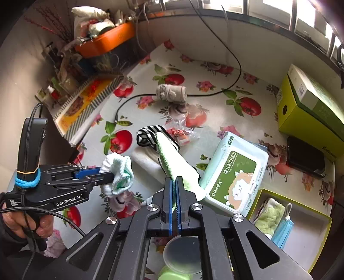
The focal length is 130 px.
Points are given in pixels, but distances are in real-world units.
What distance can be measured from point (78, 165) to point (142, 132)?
0.23 metres

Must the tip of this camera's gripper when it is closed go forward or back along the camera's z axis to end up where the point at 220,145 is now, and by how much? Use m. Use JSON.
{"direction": "forward", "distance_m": 0.081}

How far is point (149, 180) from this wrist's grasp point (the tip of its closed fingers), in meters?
0.14

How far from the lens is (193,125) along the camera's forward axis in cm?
29.8

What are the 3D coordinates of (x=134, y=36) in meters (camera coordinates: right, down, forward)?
(-0.157, -0.453, 0.390)

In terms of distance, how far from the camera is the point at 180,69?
1.330 feet

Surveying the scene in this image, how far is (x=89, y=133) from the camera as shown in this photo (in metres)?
0.35

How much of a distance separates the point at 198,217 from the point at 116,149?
0.925 feet

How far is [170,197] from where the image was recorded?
9.5cm

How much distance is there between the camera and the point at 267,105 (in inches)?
11.46

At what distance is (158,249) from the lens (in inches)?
7.59

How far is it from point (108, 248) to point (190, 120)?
0.29 metres

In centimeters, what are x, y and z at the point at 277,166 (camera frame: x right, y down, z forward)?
(22.9, 4.4, 21.9)

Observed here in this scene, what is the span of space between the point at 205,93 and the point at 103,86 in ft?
1.35

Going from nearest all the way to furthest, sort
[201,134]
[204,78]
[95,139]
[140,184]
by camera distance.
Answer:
1. [140,184]
2. [201,134]
3. [95,139]
4. [204,78]

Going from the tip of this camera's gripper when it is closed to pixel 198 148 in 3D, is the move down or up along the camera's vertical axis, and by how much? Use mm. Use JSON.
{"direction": "up", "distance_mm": 32}

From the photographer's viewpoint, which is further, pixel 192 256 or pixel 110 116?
pixel 110 116

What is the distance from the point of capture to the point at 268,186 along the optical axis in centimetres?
20.6

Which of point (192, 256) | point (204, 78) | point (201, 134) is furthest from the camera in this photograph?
point (204, 78)

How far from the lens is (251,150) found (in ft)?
0.62

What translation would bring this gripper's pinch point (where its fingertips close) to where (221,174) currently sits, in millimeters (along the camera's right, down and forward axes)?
(70, 3, 48)

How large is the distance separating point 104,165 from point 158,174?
9.8cm

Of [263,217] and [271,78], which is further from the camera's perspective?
[271,78]

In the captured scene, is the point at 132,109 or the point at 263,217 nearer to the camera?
the point at 263,217

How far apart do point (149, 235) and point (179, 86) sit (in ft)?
1.04

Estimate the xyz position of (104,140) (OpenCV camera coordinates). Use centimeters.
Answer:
(-18.3, -1.5, 32.8)

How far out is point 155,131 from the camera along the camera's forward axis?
265mm
